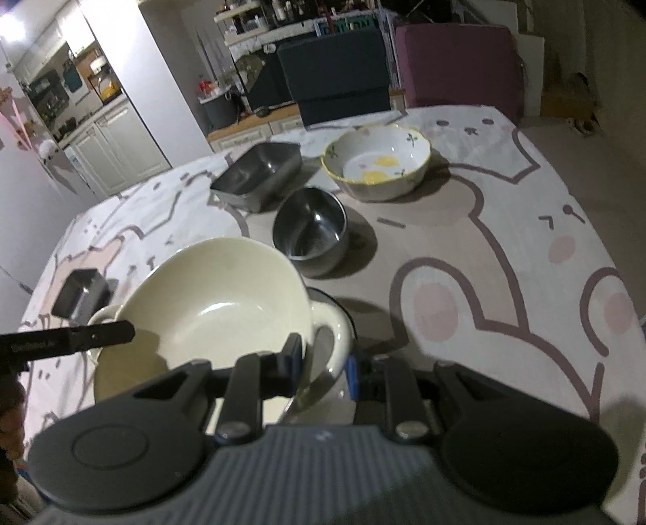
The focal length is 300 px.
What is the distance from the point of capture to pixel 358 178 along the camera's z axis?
1.314 feet

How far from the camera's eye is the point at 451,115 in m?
0.467

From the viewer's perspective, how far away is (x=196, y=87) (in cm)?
182.7

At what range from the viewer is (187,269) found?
0.683ft

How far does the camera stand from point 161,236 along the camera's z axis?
1.541ft

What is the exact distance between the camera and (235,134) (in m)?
2.009

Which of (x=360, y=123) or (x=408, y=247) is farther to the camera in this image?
(x=360, y=123)

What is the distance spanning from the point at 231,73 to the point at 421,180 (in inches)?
88.37

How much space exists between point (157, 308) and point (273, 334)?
0.325 feet

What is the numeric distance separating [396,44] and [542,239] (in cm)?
171.5

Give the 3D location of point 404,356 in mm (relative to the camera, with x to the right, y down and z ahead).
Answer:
(71, 72, 251)

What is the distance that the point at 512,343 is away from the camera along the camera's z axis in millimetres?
227

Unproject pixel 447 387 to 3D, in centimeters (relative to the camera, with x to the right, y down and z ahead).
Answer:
(3.3, 3.0, 7.2)

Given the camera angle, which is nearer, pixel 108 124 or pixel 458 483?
pixel 458 483

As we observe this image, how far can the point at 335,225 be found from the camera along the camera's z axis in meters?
0.349

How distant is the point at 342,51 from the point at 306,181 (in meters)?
0.778

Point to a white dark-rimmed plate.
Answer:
(342, 408)

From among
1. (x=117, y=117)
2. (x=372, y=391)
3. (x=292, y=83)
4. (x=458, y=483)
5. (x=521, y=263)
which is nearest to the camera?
(x=458, y=483)
